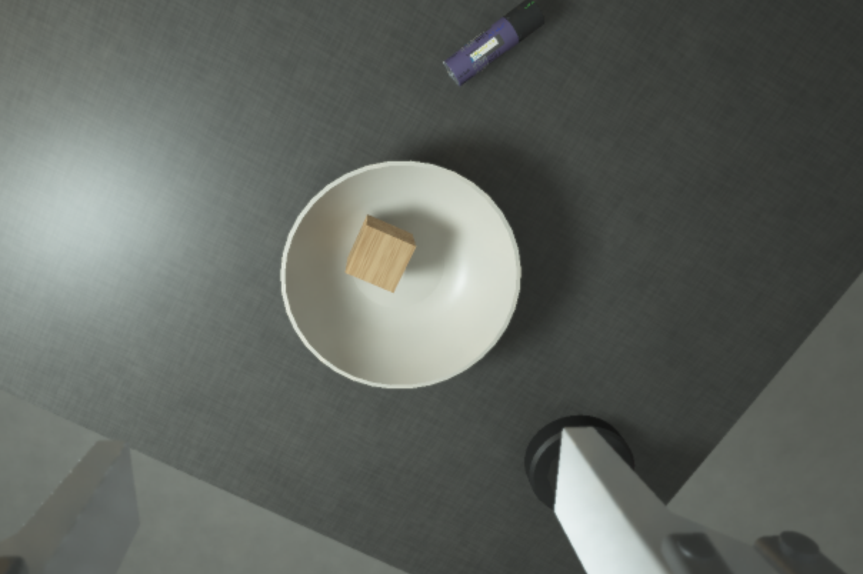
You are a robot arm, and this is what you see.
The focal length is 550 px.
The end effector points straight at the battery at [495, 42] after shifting 10 cm right and 12 cm up.
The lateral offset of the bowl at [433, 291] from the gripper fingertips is 7 cm right.
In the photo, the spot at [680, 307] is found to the right of the gripper.
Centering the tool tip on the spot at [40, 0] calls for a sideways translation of 22 cm left.
